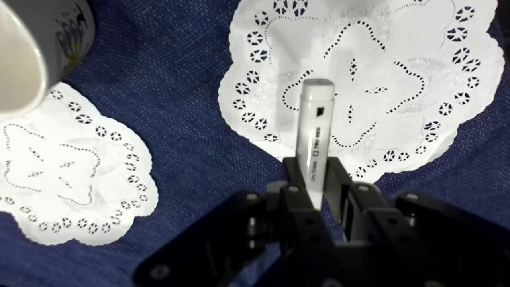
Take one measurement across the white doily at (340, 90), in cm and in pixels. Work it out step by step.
Actual size ≈ 24.8 cm
Opposite edges: (218, 90), (495, 90)
Apparent size = 495 - 218 = 277 px
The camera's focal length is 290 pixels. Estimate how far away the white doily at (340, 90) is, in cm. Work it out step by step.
Depth = focal length × actual size / apparent size = 290 × 24.8 / 277 = 26.0 cm
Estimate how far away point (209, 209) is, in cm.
37.6
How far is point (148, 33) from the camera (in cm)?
24.2
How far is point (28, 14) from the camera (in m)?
0.164
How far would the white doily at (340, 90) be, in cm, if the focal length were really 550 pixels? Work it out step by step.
Depth = focal length × actual size / apparent size = 550 × 24.8 / 277 = 49.2 cm
